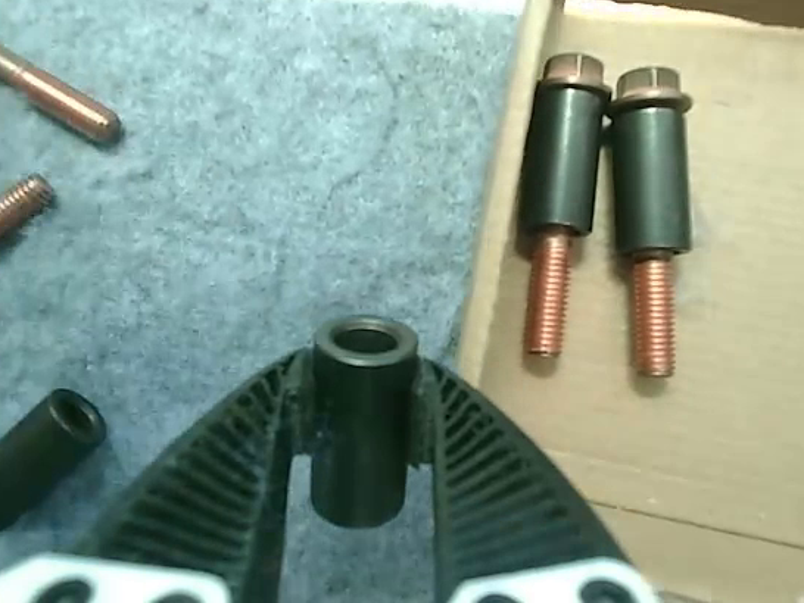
A ruler laid along the black sleeve located at (361, 418) would read about 4 cm.
To grasp the black sleeve located at (361, 418), the gripper must open about 2 cm.
Measured point to point, the cardboard box located at (504, 177) and the black sleeve located at (361, 418) are 5 cm apart.
